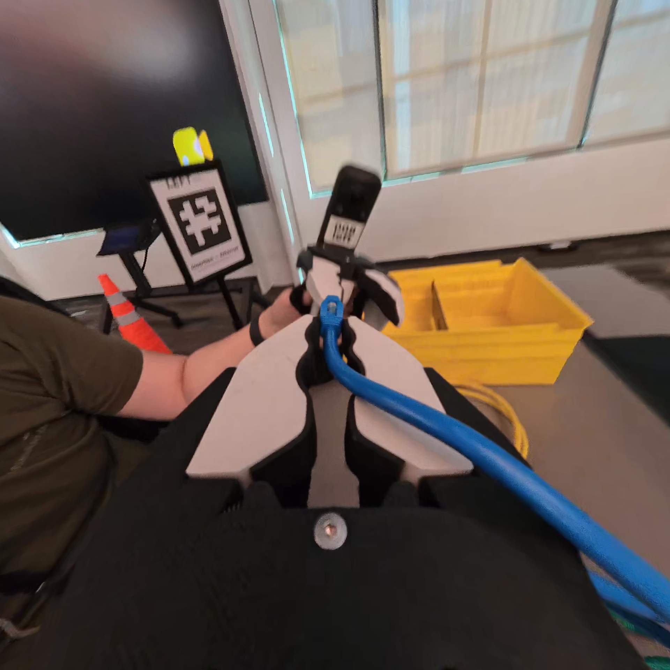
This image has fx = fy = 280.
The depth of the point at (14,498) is 28.6 centimeters.
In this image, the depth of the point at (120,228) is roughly 153.3 centimeters.
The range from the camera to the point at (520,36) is 199.8 centimeters.
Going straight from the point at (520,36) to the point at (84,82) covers 272.6 centimeters.
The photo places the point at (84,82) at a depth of 119.4 centimeters.
